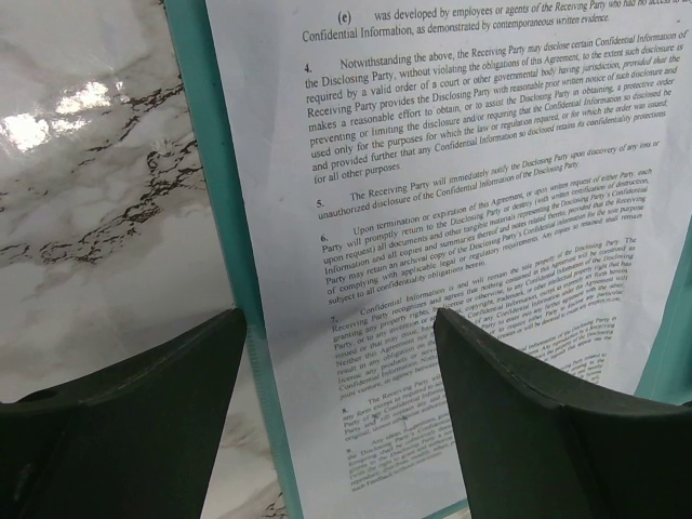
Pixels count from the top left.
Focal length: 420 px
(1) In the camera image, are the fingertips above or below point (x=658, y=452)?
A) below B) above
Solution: B) above
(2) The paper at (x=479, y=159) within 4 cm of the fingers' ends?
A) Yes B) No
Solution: B) No
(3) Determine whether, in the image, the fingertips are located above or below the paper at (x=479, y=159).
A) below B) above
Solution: A) below
